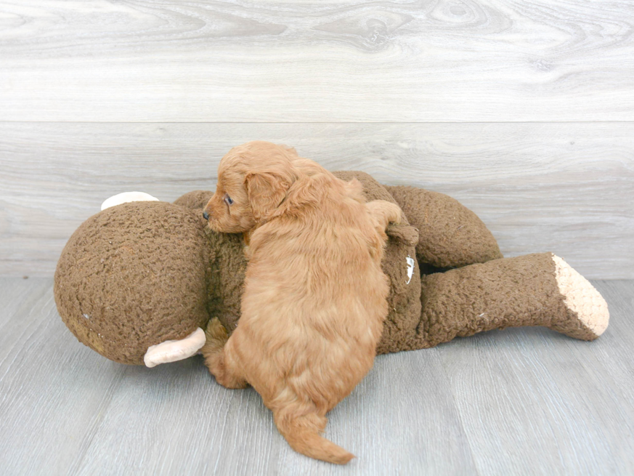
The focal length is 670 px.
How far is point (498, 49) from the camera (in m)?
0.810
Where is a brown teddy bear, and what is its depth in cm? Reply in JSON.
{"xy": [202, 280], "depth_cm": 71.5}
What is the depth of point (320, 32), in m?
0.801
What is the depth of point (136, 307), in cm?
67.8
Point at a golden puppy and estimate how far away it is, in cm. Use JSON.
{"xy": [300, 288], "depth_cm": 63.9}
